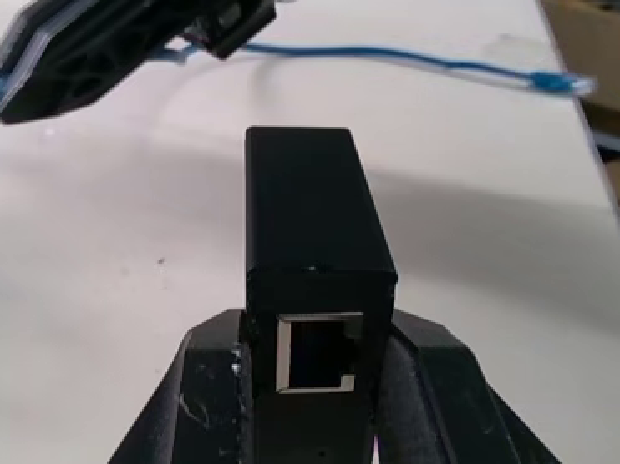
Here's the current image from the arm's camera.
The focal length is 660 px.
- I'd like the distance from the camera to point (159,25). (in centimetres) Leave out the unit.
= 20.2
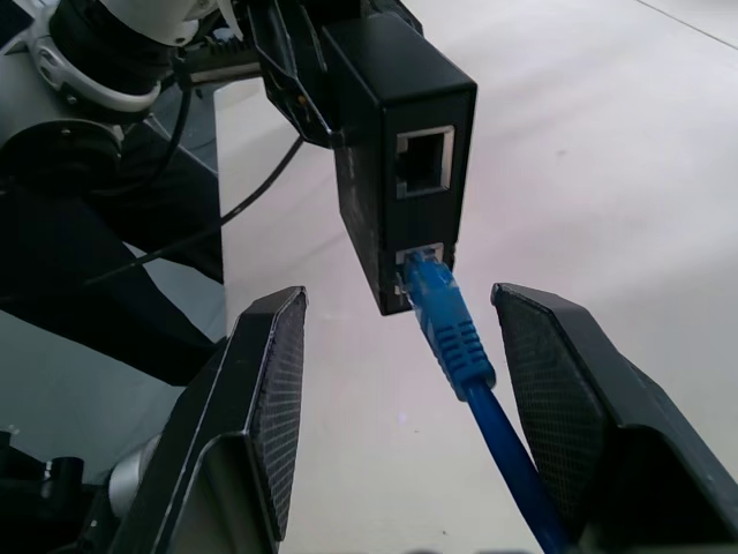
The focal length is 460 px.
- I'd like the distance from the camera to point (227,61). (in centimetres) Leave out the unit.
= 16.6
